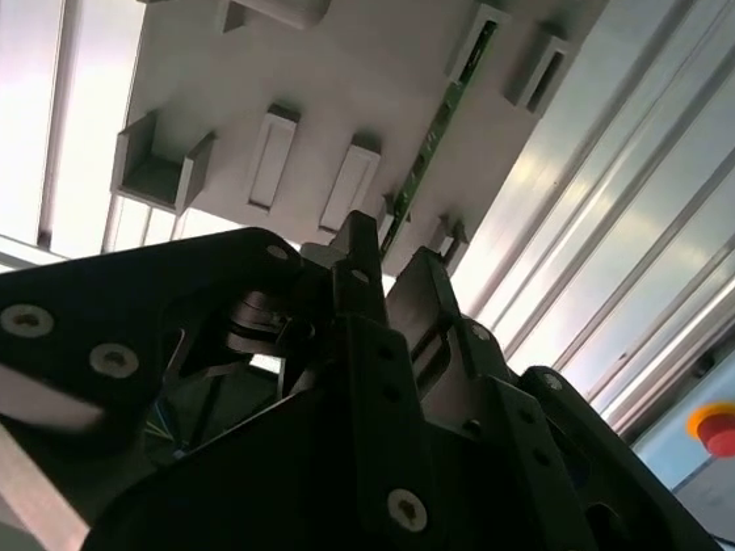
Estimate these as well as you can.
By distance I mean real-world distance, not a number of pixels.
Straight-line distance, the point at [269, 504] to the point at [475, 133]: 25 centimetres.
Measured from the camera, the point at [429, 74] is 27 centimetres away.
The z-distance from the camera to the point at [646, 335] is 36 centimetres.
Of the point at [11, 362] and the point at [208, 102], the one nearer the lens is the point at [11, 362].
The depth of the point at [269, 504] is 7 centimetres.
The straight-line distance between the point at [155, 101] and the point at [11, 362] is 25 centimetres.
